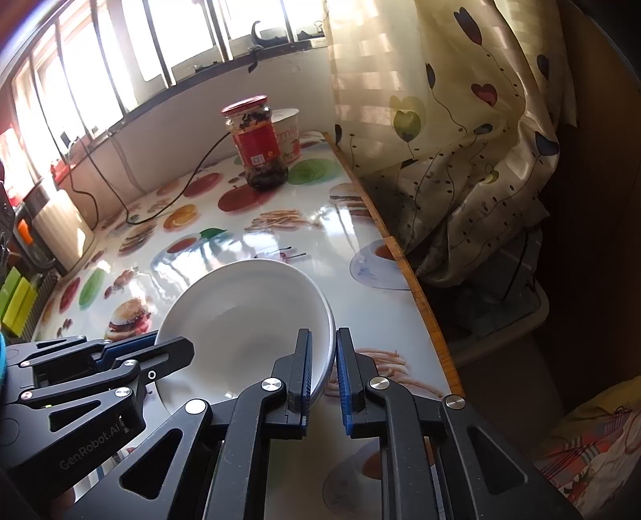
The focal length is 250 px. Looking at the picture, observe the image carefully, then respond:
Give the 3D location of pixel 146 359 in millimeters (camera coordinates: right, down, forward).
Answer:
(-93, 47, 101)

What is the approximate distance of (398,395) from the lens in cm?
7.0

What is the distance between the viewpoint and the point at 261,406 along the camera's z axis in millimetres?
67

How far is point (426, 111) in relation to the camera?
280 millimetres

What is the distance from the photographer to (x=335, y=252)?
0.759ft

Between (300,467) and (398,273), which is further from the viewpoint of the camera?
(398,273)

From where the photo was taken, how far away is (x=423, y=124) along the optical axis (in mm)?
289

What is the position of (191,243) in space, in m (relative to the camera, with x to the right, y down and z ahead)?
(-0.173, -0.038, 0.298)

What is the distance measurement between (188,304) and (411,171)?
0.376 m

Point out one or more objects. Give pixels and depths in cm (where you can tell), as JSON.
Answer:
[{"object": "curtain", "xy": [421, 120], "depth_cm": 28.5}, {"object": "windows", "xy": [120, 60]}]

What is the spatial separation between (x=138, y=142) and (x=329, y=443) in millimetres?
679

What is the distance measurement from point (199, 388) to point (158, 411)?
0.270 ft

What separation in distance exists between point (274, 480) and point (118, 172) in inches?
28.27

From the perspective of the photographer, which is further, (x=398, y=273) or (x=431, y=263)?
(x=431, y=263)

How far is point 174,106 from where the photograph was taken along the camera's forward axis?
0.384 metres

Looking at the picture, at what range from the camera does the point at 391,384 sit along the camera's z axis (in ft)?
0.251

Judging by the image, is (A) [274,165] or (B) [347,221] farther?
(A) [274,165]

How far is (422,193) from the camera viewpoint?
1.184 ft
